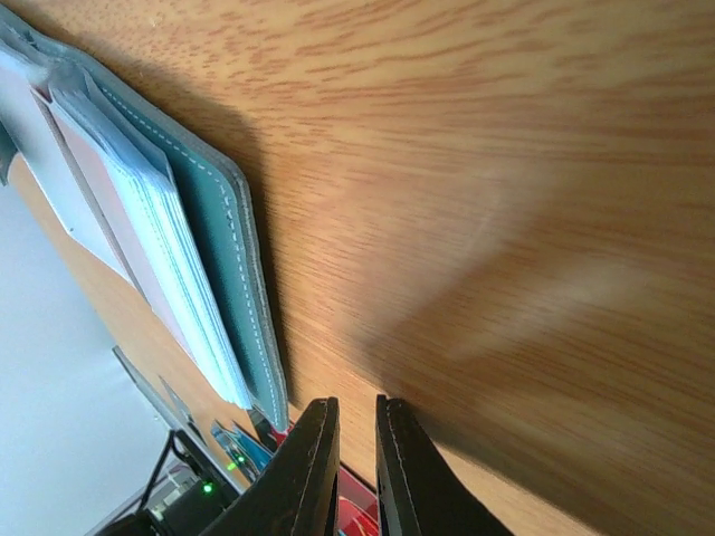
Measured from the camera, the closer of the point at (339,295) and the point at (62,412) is the point at (339,295).
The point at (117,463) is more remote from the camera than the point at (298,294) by 64.9 centimeters.
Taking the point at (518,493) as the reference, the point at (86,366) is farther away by 57.9 centimeters.
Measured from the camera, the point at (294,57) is 6.0 centimeters away.
